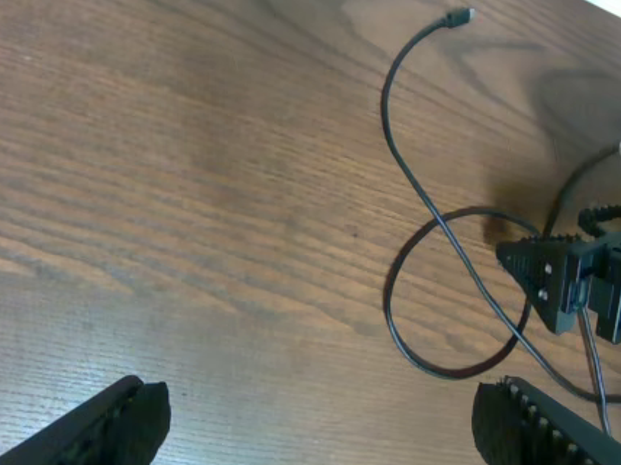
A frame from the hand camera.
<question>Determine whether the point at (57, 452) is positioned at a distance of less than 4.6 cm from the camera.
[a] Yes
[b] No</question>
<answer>b</answer>
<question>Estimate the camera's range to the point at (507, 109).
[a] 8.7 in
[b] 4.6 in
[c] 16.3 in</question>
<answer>c</answer>
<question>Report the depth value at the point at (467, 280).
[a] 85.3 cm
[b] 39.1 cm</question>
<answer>b</answer>
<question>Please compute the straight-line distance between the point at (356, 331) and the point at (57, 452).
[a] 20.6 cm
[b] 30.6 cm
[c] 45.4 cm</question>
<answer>b</answer>
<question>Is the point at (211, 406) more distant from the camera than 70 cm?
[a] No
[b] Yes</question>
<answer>a</answer>
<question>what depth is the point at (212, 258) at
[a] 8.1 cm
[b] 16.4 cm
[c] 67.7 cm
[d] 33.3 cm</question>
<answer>d</answer>
